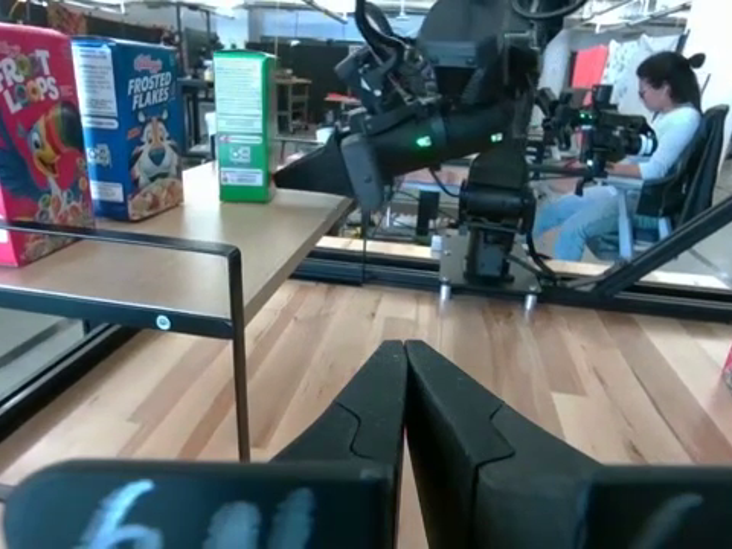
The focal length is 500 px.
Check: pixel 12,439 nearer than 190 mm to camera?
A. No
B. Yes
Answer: A. No
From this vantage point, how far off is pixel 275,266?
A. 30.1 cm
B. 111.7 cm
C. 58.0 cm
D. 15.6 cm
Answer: A. 30.1 cm
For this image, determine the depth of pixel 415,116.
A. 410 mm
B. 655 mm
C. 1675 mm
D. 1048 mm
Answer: A. 410 mm
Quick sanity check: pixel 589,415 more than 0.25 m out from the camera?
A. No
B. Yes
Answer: B. Yes
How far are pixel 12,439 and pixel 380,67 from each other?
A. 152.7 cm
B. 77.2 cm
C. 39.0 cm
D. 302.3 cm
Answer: C. 39.0 cm
